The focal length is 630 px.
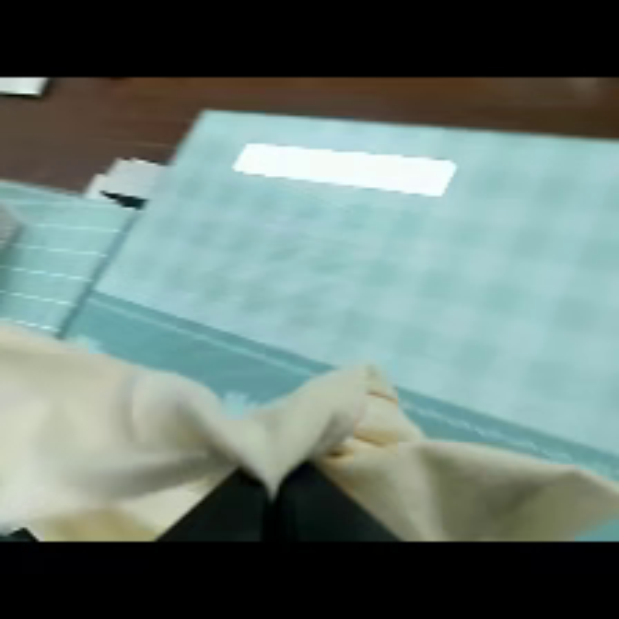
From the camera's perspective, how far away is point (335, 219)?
882 millimetres

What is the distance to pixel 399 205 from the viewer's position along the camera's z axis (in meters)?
0.844

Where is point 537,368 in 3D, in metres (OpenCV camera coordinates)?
(0.283, 0.025, 0.670)

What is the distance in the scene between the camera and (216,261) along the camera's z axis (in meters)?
0.948

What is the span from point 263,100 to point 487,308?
0.659m

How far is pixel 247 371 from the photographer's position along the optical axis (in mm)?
834

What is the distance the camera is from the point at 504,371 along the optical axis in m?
0.683

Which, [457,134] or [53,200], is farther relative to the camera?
[53,200]

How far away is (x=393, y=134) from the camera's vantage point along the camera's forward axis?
90.6 cm

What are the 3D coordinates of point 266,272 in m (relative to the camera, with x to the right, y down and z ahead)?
(-0.003, -0.104, 0.896)

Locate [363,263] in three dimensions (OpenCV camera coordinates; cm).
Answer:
(12.3, -10.7, 82.8)

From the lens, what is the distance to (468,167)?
0.823 metres

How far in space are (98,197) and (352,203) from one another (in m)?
0.519

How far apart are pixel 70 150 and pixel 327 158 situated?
662mm

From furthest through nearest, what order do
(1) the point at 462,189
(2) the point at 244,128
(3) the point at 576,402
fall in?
(2) the point at 244,128 → (1) the point at 462,189 → (3) the point at 576,402

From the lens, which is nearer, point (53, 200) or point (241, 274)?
point (241, 274)

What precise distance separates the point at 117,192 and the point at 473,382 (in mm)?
747

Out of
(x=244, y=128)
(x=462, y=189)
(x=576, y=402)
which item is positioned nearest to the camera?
(x=576, y=402)

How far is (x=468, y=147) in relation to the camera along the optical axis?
0.837 m

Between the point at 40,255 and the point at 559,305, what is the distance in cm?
87.7

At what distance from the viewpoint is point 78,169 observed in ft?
4.242

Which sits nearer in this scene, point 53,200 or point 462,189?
point 462,189

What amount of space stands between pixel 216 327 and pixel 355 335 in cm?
20.9
